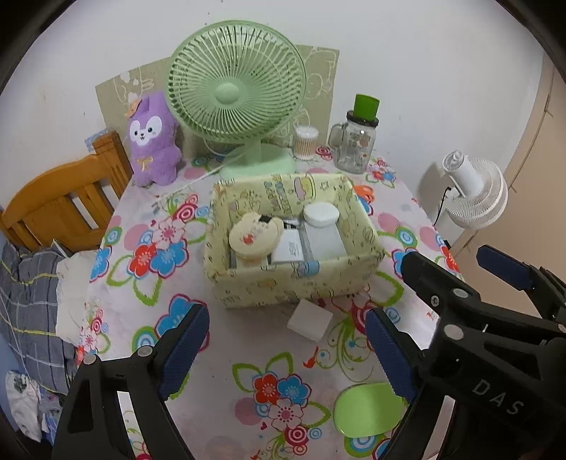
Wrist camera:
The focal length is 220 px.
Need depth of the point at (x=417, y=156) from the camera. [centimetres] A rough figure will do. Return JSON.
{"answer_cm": 63}

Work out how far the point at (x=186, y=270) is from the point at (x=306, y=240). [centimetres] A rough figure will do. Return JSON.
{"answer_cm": 19}

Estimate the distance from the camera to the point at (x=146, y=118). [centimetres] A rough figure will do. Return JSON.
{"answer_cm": 34}

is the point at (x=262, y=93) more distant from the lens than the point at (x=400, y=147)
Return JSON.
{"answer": false}

